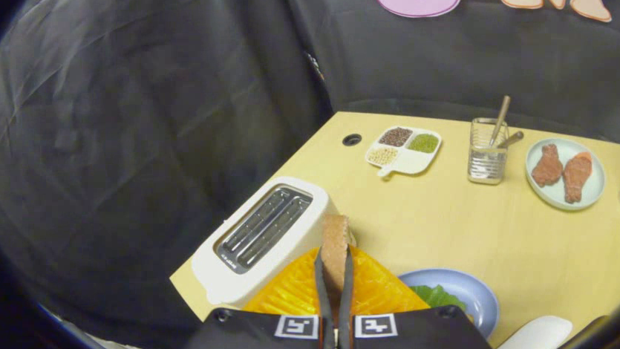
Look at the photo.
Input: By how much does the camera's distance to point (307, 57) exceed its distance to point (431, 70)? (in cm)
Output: 19.0 cm
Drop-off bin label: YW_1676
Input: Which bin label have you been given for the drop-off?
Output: The drop-off bin label is YW_1676.
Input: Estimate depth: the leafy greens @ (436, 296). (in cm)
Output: 25.9 cm
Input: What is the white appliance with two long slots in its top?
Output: It is a toaster.
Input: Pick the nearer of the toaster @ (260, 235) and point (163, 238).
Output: the toaster @ (260, 235)
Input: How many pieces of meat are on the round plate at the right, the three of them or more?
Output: Neither, there are just two pieces.
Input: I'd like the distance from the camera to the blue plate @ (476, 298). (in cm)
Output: 23.2 cm
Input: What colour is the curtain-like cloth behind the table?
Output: Black or dark grey
